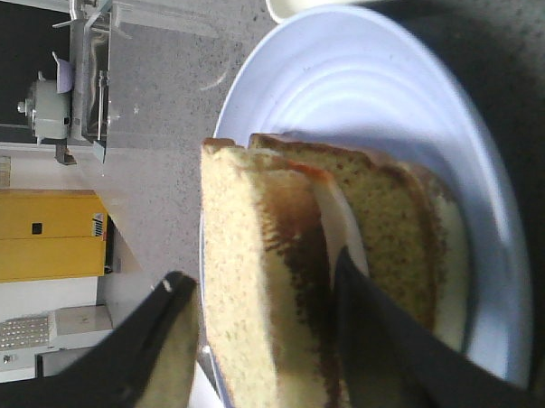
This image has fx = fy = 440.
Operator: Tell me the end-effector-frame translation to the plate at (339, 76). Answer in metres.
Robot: 0.036 m right, then 0.044 m up, then 0.110 m forward
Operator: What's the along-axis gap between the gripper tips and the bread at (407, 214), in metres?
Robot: roughly 0.033 m
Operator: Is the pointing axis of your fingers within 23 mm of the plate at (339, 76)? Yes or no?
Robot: no
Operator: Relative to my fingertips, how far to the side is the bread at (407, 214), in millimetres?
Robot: 46 mm right
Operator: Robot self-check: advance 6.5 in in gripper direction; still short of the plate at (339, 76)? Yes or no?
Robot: no
